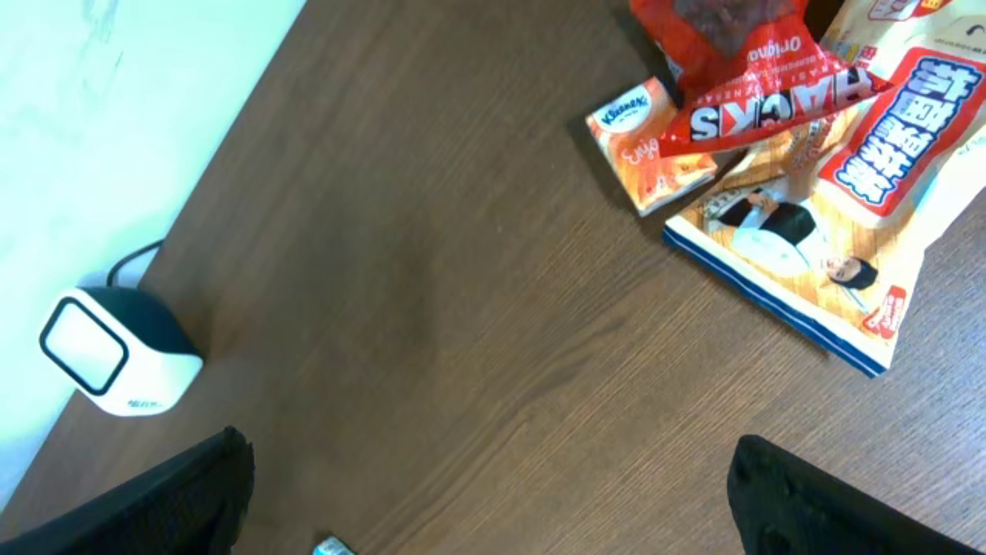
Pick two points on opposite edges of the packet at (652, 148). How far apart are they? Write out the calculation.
Physical span ≈ 7.4 cm
Edges: (621, 95), (680, 193)
Span in the image = sqrt((680 - 621)^2 + (193 - 95)^2) = 114 px
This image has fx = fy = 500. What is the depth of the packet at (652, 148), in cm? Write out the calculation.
Distance = focal length * physical span / span in the image = 500 * 7.4 / 114 = 32.5 cm
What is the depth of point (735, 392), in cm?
31.5
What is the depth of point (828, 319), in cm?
26.7
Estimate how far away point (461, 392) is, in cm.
39.3
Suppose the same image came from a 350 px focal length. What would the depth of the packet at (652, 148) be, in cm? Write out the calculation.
Distance = focal length * physical span / span in the image = 350 * 7.4 / 114 = 22.7 cm
